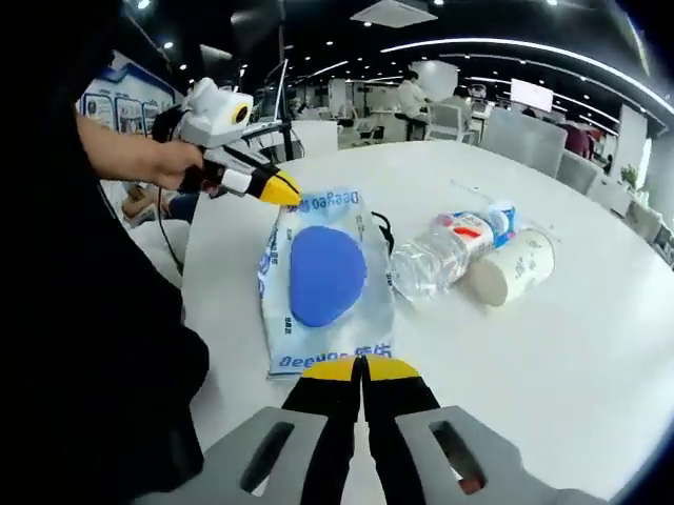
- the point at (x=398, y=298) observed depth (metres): 0.231
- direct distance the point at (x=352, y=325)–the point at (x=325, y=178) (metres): 0.424
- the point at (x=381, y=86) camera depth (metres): 4.432
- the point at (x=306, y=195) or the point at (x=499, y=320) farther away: point at (x=306, y=195)
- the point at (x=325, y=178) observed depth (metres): 0.526
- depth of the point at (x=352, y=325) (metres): 0.197
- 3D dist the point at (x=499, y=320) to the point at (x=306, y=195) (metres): 0.271
